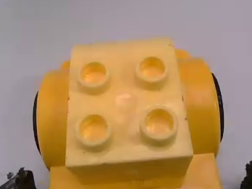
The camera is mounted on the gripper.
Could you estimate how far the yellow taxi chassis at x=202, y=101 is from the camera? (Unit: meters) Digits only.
0.088
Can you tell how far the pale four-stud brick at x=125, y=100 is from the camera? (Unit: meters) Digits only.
0.079
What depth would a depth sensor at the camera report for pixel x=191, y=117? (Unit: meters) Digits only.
0.087
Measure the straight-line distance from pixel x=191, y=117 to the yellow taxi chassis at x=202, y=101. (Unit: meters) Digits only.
0.006
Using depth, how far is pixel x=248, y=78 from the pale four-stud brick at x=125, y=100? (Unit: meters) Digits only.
0.073
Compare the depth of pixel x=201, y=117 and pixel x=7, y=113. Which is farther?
pixel x=7, y=113
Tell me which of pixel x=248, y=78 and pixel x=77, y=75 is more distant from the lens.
pixel x=248, y=78
